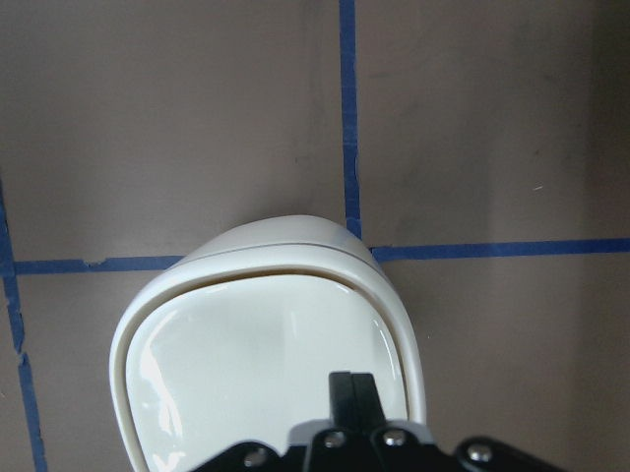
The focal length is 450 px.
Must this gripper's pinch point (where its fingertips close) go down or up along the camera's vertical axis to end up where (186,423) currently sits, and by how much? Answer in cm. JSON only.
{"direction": "down", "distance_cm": 1.9}

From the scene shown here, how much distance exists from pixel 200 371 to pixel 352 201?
162 mm

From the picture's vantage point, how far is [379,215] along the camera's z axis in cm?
30.9

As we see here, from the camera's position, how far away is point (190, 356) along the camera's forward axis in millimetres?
181

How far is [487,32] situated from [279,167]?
0.158m

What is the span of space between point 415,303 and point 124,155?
22.2cm

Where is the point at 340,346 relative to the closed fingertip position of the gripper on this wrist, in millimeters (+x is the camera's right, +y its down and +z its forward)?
(-3, -15, 22)

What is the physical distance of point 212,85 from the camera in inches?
11.55

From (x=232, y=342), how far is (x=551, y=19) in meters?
0.274

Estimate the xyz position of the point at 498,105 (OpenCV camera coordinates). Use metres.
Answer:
(0.115, -0.083, 0.295)

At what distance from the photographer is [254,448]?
0.341 feet

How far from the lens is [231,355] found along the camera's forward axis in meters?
0.181

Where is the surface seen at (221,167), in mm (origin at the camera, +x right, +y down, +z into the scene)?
(-66, -44, 303)

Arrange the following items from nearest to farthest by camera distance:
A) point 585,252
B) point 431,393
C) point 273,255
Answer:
point 273,255 < point 585,252 < point 431,393

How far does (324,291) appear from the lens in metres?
0.173

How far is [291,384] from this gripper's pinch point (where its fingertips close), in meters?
0.035

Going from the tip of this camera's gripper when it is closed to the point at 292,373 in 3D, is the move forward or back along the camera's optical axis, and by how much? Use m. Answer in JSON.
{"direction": "forward", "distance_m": 0.025}

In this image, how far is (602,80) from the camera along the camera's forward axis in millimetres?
291

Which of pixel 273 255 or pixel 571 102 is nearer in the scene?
pixel 273 255

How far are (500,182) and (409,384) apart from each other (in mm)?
174

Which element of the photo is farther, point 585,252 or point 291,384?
point 585,252

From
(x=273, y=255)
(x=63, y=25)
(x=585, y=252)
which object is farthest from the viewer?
(x=585, y=252)

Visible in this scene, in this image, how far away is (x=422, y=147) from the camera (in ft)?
0.985

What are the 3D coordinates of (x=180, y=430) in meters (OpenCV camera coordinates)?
(-0.059, 0.083, 0.190)

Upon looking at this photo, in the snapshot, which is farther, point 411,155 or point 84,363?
point 84,363

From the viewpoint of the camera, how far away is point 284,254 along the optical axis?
0.558 ft
